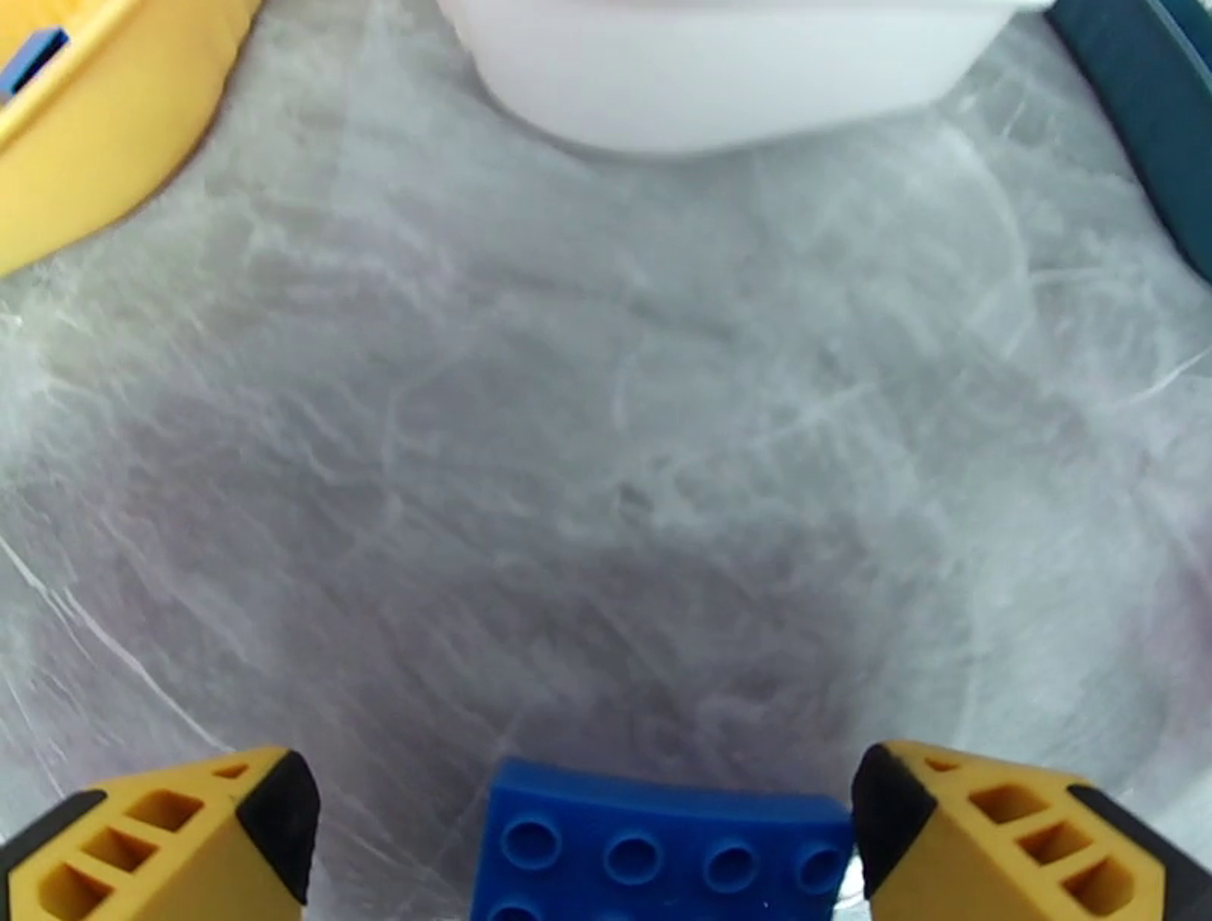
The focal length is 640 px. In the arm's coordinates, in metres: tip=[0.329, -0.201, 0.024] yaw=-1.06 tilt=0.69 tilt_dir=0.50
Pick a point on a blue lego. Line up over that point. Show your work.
Blue lego: at (577, 846)
Spot straight below the gripper: (602, 784)
Gap right in the image ~ -0.005 m
Gap up in the image ~ -0.010 m
Image right, in the arm's axes = (cos(yaw), sin(yaw)) = (cos(-1.06), sin(-1.06)) = (0.489, -0.872)
Image up, in the arm's axes = (-sin(yaw), cos(yaw)) = (0.872, 0.489)
Move = gap right * image right + gap up * image up = -0.005 * (0.489, -0.872) + (-0.010) * (0.872, 0.489) = (-0.011, -0.001) m
Goal = tip + move = (0.329, -0.201) + (-0.011, -0.001) = (0.318, -0.202) m
Length of the move = sqrt((-0.011)**2 + (-0.001)**2) = 0.011 m
Lined up to begin with (within 0.02 m)? 0.011 < 0.02, so yes
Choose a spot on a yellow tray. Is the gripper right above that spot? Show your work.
Yellow tray: at (120, 106)
Spot straight below the gripper: (602, 784)
Gap right in the image ~ -0.112 m
Gap up in the image ~ 0.132 m
Image right, in the arm's axes = (cos(yaw), sin(yaw)) = (cos(-1.06), sin(-1.06)) = (0.489, -0.872)
Image up, in the arm's axes = (-sin(yaw), cos(yaw)) = (0.872, 0.489)
Move = gap right * image right + gap up * image up = -0.112 * (0.489, -0.872) + 0.132 * (0.872, 0.489) = (0.060, 0.162) m
Goal = tip + move = (0.329, -0.201) + (0.060, 0.162) = (0.389, -0.039) m
Length of the move = sqrt(0.060**2 + 0.162**2) = 0.173 m
Lined up (within 0.02 m)? 0.173 >= 0.02, so no
